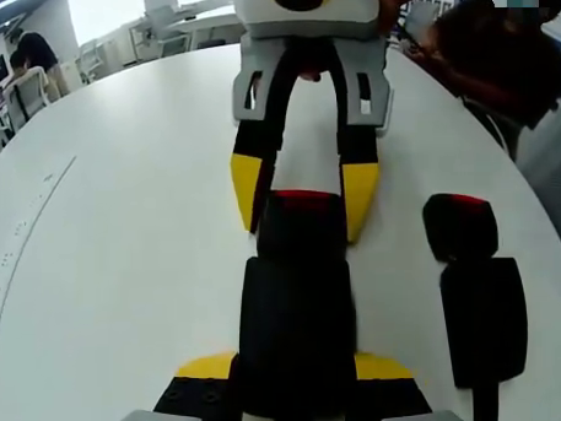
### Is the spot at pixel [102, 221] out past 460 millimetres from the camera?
No

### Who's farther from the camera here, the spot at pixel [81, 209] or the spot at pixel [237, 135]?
The spot at pixel [81, 209]

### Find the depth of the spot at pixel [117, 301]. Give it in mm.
Approx. 142 millimetres

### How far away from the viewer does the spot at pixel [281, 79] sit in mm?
Approx. 155 millimetres

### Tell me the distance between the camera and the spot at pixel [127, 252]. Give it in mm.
Approx. 168 millimetres

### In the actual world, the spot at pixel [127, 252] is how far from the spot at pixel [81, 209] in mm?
Approx. 96 millimetres

